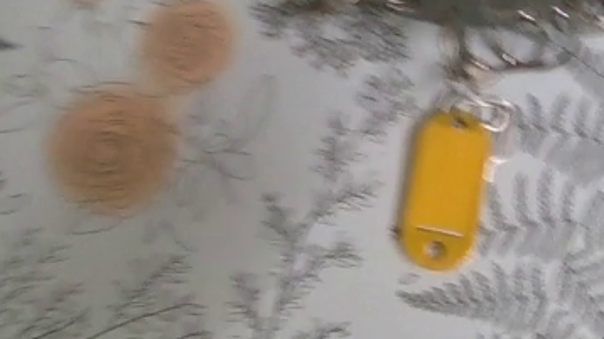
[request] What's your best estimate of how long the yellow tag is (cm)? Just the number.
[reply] 5.0
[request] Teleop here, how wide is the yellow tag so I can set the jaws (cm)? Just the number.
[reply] 2.4
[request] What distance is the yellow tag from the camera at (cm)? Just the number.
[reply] 20.0
